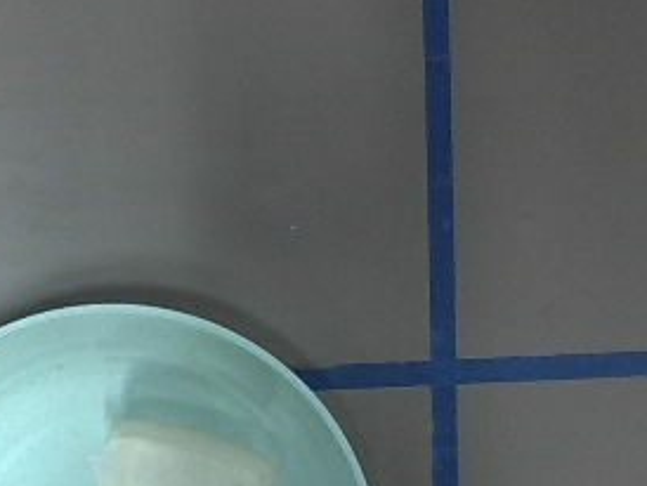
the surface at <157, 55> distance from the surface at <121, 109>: 1.0 inches.
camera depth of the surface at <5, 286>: 16.2 inches.
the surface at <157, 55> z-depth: 16.4 inches.
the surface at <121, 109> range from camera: 16.3 inches.
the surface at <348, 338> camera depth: 17.1 inches.
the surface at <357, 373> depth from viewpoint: 17.1 inches.
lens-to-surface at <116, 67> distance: 16.3 inches.
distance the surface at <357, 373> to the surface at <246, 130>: 4.1 inches.
